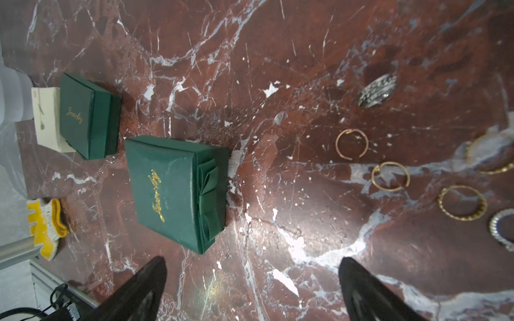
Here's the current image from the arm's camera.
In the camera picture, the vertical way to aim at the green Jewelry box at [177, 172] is up.
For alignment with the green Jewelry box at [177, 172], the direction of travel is left.
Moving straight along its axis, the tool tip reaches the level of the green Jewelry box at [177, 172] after 0.058 m.
